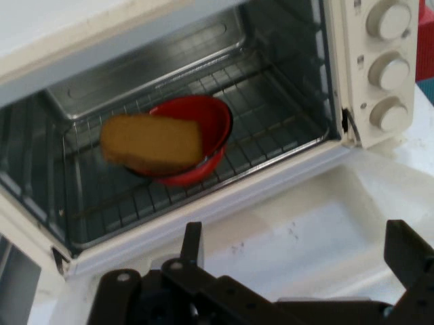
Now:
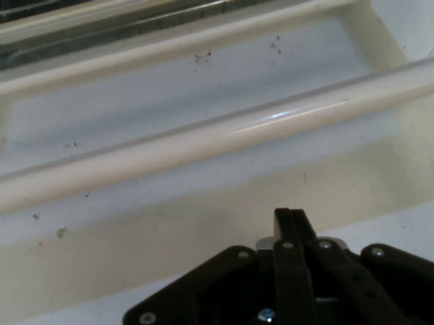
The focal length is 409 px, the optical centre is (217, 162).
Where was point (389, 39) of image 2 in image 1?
[382, 218]
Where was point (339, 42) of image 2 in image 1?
[342, 225]
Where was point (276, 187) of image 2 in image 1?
out of view
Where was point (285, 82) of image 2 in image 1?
[306, 268]
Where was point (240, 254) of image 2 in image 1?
on the gripper
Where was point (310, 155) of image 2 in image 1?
out of view
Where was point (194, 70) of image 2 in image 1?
[233, 262]
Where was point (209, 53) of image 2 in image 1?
[242, 245]
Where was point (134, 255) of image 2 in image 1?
out of view
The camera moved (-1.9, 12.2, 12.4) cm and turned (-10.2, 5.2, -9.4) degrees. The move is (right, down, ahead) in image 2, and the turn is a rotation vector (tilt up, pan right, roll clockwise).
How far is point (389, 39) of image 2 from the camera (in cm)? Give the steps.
In image 1: (382, 218)
Lens distortion: small
Corrected for the turn = (382, 218) rotated by (10.2, -5.2, 9.4) degrees = (334, 167)
Shift in y = 167 − 39 = 128 px
Pixels from centre = 167 − 162 = 5 px
Depth = (focal length × move down − pixels from centre × move ahead) / shift = (409 × 12.2 − 5 × 12.4) / 128 = (4989.8 − 62) / 128 = 4927.8 / 128 = 38.5 cm
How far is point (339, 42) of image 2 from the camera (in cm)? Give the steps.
In image 1: (342, 225)
Lens distortion: small
Corrected for the turn = (342, 225) rotated by (10.2, -5.2, 9.4) degrees = (295, 167)
Shift in y = 167 − 42 = 125 px
Pixels from centre = 167 − 162 = 5 px
Depth = (focal length × move down − pixels from centre × move ahead) / shift = (409 × 12.2 − 5 × 12.4) / 125 = (4989.8 − 62) / 125 = 4927.8 / 125 = 39.4 cm
